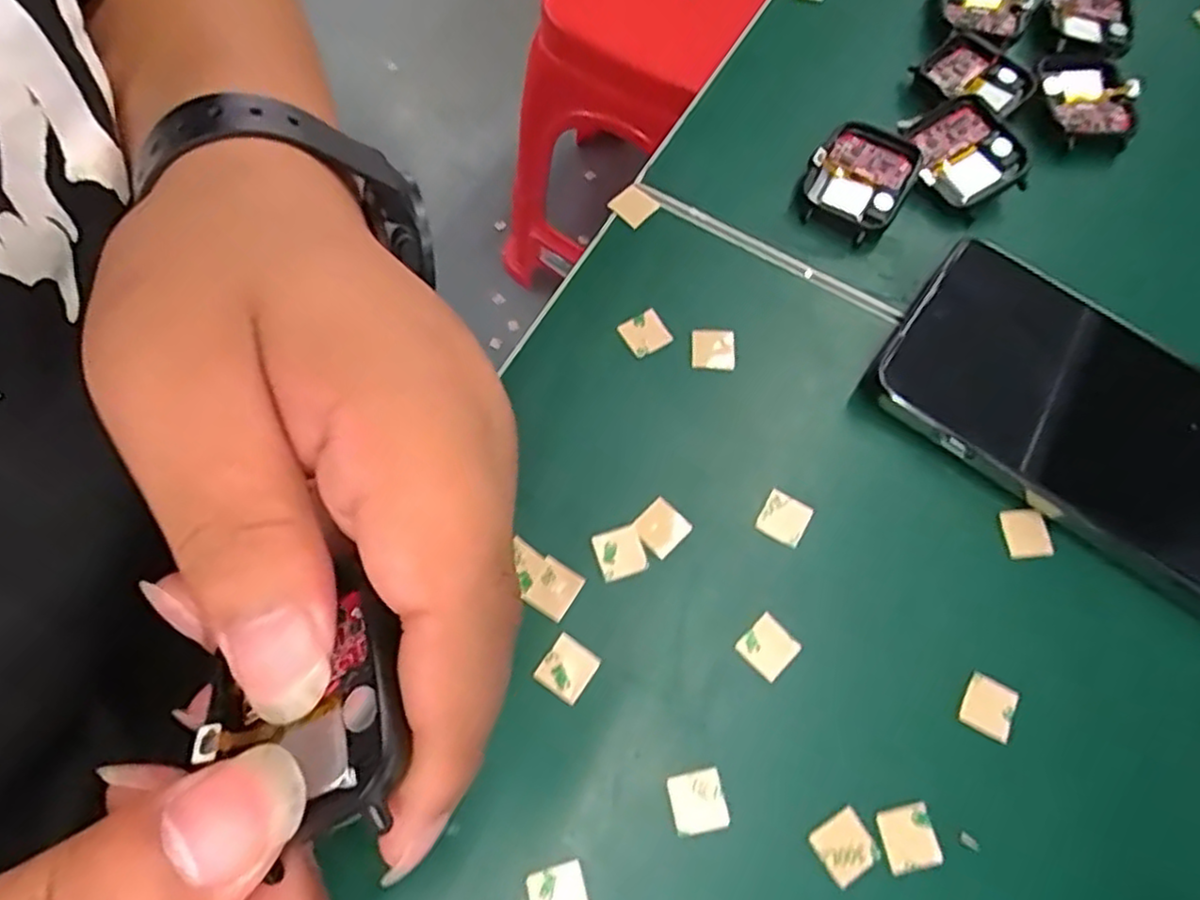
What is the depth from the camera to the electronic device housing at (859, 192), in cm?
28.3
